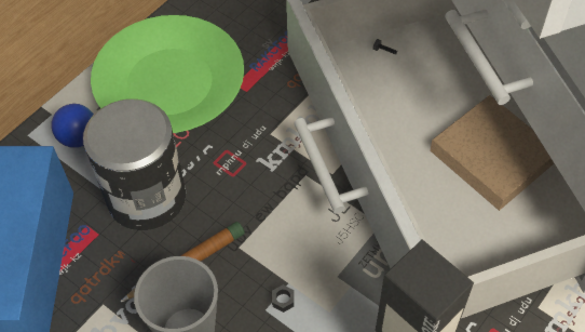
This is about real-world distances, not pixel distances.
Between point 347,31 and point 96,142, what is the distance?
305 millimetres

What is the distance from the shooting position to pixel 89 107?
2.914 ft

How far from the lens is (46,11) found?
217.8cm

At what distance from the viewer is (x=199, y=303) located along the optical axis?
749 millimetres

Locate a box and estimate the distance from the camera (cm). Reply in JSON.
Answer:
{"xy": [417, 322], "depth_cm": 58.3}

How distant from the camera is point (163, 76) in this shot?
904 millimetres

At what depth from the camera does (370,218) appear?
0.787 m

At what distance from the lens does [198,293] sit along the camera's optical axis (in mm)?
737

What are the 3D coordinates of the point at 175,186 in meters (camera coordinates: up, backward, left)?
(-0.018, -0.781, 0.104)

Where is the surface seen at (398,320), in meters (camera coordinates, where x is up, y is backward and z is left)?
(-0.108, -0.606, -0.074)

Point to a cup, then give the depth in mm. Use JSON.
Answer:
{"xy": [178, 304], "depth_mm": 753}

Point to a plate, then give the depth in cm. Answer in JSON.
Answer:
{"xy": [171, 68], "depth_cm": 90.9}

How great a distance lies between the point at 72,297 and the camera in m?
0.773

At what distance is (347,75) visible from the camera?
0.892 m

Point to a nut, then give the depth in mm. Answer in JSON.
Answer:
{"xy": [283, 305], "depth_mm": 754}
